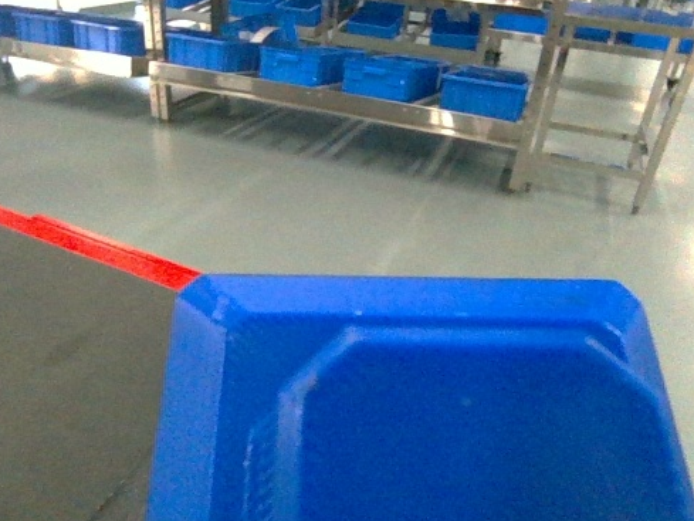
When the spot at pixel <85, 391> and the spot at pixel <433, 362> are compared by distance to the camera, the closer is the spot at pixel <433, 362>.
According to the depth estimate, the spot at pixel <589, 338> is 71 millimeters from the camera.
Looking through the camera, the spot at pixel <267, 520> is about 63 millimeters away.
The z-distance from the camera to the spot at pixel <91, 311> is 446 millimeters.
